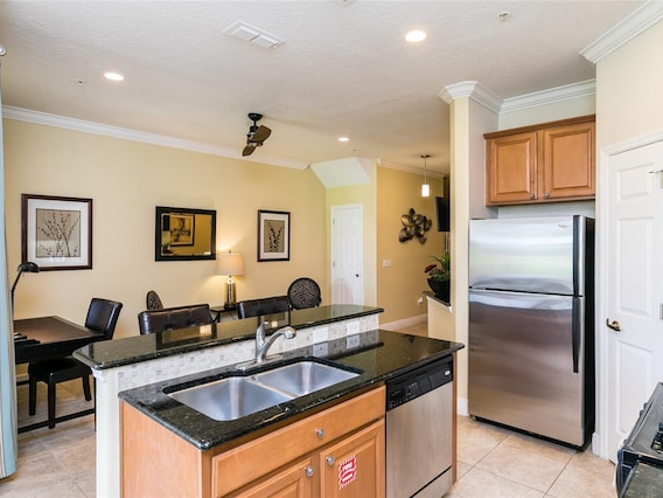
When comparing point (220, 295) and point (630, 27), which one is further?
point (220, 295)

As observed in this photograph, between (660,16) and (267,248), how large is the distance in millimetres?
5033

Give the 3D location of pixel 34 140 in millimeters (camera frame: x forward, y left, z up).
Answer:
(4219, 2944, 1073)

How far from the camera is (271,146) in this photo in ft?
18.5

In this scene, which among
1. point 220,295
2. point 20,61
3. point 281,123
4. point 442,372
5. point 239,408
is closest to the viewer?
point 239,408

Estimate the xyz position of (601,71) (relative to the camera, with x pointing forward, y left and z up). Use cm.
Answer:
(276, -183, 119)

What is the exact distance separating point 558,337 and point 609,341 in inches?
12.0

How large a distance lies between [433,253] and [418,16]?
5826 millimetres

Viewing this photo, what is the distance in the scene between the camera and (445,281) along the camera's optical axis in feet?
13.0

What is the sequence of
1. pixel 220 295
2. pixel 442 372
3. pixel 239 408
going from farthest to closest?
1. pixel 220 295
2. pixel 442 372
3. pixel 239 408

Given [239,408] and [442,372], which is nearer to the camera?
[239,408]

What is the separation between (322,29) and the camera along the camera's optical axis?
99.5 inches

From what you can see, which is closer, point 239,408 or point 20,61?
point 239,408

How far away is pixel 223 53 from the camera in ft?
9.32

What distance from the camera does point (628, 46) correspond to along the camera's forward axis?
8.25ft

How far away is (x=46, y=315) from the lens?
4288 mm

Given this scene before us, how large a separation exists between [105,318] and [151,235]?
5.12 feet

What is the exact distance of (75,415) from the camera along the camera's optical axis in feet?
11.1

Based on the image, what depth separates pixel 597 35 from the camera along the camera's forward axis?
2572mm

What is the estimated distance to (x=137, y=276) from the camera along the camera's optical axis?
194 inches

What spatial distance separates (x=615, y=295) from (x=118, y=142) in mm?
4982

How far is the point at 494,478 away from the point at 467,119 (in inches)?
105

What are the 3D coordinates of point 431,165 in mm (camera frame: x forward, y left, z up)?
(6915, -1672, 1397)
